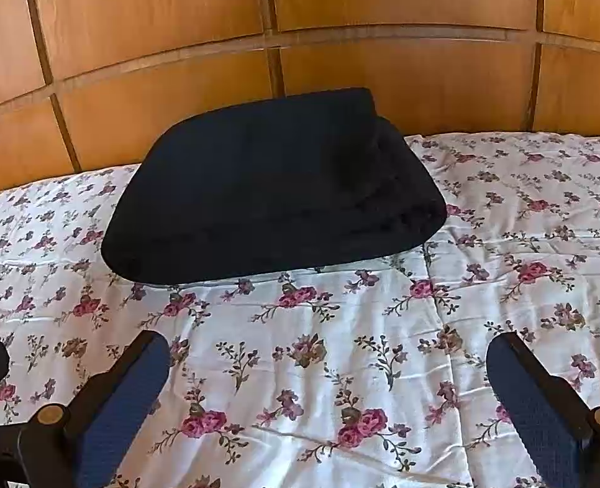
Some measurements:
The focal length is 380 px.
[request] How do pixel 139,147 and pixel 304,12 compare, which is closer to the camera?
[reply] Pixel 304,12
[request] I'd like to know the distance between pixel 264,96 and pixel 186,346. [m]
[reply] 0.371 m
[request] How much farther from the viewer is pixel 305,79 than pixel 186,346? [m]
[reply] 0.228 m
[request] What depth would a depth sensor at the camera report for pixel 264,96? [m]
[reply] 0.502 m
[request] How far is it from pixel 482,99 over to pixel 304,12? [m]
[reply] 0.282 m
